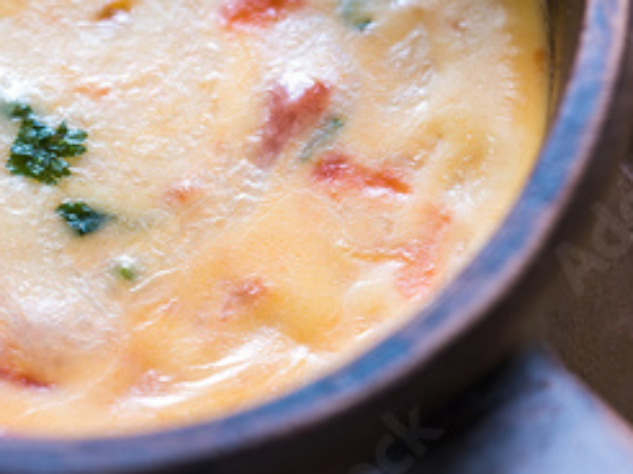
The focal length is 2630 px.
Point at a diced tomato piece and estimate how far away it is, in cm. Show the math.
Position in the image: (356, 176)
Edges: (315, 166), (410, 186)
Size in the image = √((410 − 315)² + (186 − 166)²) = 97 px
Actual size ≈ 1.1 cm
Depth = focal length × actual size ÷ size in the image = 2630 × 1.1 ÷ 97 = 29.8 cm
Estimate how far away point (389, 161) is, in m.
0.298
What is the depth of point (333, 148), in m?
0.299
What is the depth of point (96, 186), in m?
0.298
